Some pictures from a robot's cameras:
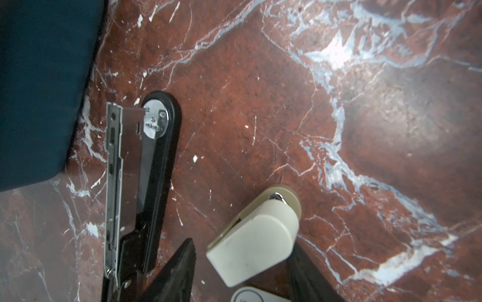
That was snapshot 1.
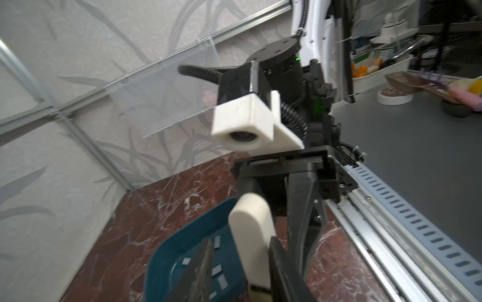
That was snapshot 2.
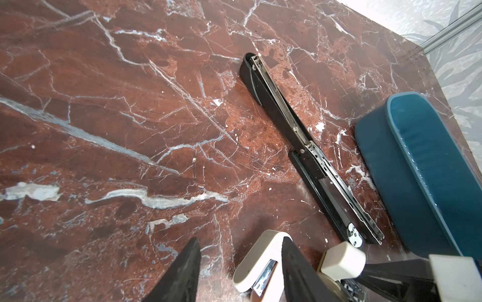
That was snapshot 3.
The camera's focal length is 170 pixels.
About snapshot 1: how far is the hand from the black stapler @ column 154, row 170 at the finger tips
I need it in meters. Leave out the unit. 0.090
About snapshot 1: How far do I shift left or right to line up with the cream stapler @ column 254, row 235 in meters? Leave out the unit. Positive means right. +0.007
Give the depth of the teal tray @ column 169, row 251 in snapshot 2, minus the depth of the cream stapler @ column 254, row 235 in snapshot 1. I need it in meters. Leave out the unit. 0.304
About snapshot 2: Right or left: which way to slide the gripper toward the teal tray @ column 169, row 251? left
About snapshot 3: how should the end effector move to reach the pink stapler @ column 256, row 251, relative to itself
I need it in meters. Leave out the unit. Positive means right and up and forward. [+0.018, -0.074, +0.049]
